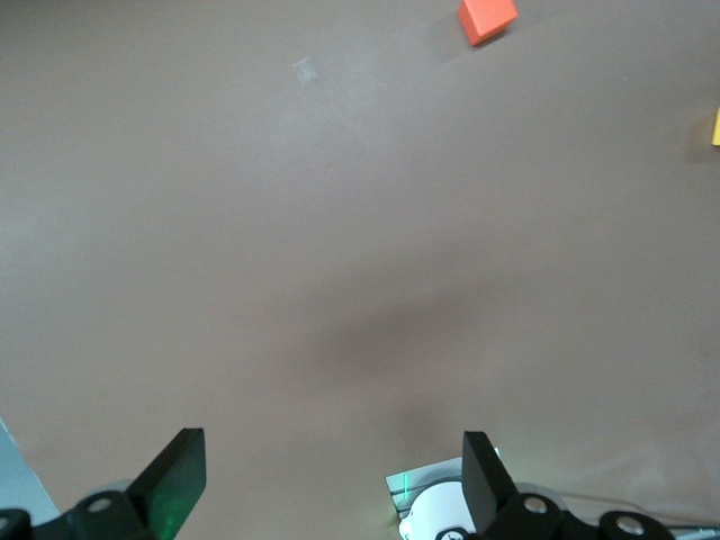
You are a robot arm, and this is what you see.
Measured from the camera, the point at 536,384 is 27 in away.
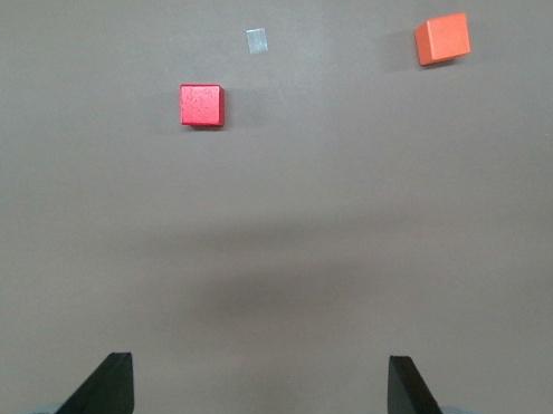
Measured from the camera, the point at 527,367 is 26 in away.
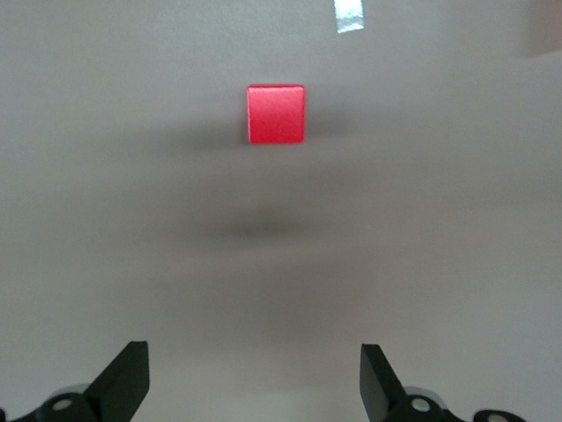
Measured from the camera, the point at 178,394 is 19 in away.
